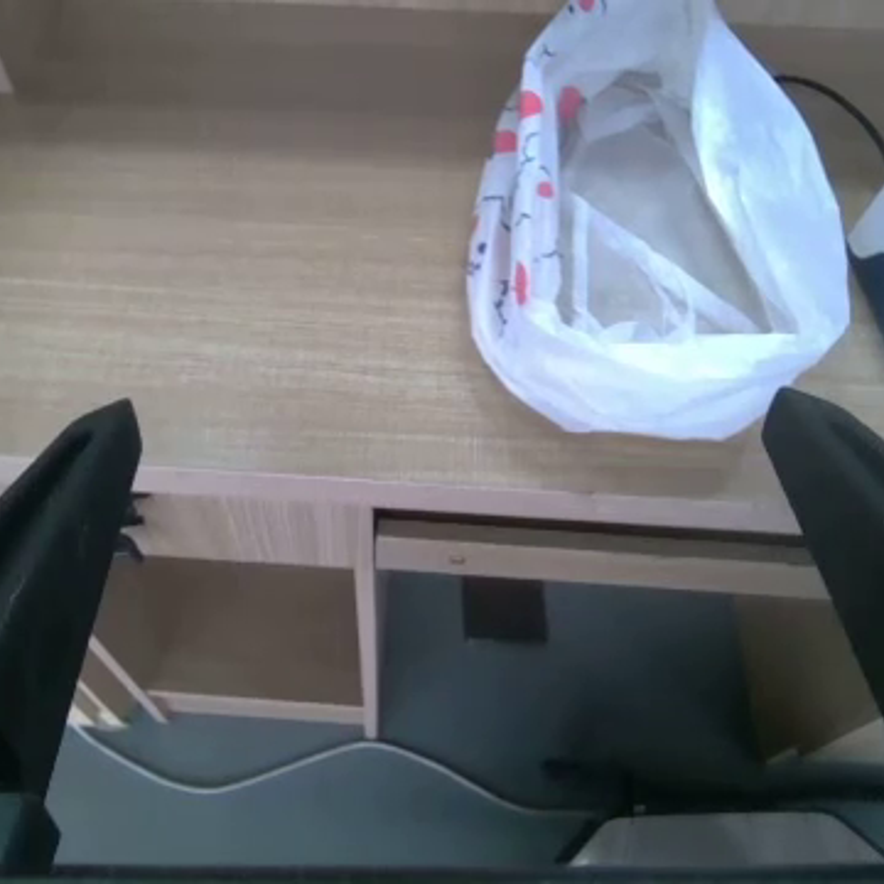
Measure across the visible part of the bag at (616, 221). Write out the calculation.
True span ≈ 19.8 cm
Opposite edges: (477, 221), (841, 221)
Span in pixels = 841 − 477 = 364 px
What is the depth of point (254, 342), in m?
0.470
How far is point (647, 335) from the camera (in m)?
0.470
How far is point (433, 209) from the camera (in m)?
0.534
